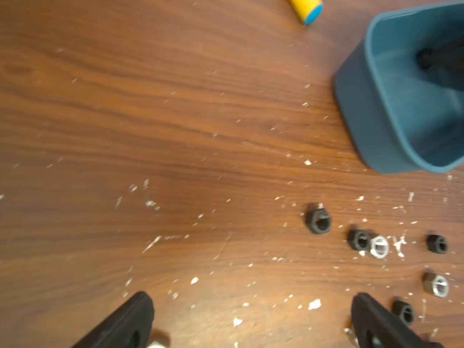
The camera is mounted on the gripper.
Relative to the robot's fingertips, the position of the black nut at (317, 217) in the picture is higher.
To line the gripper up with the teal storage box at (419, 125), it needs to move 0.246 m to the right.
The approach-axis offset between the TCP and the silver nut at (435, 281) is 0.111 m.
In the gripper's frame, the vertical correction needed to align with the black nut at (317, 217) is 0.050 m down.
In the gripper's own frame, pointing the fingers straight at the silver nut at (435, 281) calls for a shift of 0.227 m to the right and 0.130 m down.
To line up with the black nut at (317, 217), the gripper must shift right.
